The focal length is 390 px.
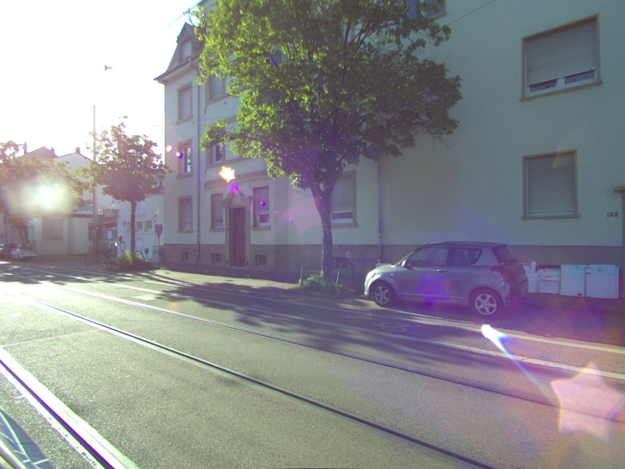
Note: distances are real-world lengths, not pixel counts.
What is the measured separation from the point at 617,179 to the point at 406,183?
5.71m

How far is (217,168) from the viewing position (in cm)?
1916

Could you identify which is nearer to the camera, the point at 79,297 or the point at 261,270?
the point at 79,297

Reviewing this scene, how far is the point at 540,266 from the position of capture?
10.2 m

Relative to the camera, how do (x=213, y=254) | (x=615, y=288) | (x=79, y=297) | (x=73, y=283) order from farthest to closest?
(x=213, y=254) → (x=73, y=283) → (x=79, y=297) → (x=615, y=288)

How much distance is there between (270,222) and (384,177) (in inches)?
226

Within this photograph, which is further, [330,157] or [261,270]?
[261,270]

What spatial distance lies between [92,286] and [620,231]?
52.8ft

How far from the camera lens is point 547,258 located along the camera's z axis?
33.1 feet

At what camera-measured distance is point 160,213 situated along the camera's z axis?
24.4 meters

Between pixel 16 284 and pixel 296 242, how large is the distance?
10822 millimetres

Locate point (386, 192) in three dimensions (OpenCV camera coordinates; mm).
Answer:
(2556, -1403, 13360)

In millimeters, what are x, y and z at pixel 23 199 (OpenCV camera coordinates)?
(-22081, -2584, 30065)

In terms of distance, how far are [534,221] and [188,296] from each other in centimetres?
993

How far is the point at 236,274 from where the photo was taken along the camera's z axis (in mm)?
17562

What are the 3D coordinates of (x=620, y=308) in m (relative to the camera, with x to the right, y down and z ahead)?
(6.43, 1.50, 8.06)

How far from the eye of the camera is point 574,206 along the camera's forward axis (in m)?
9.83

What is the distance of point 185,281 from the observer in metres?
16.5

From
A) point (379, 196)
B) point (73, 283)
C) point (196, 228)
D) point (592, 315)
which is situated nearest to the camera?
point (592, 315)

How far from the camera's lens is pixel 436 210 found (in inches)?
486

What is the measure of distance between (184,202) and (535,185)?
18.0 meters

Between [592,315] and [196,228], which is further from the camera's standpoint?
[196,228]

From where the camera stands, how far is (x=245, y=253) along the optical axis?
18.6 metres
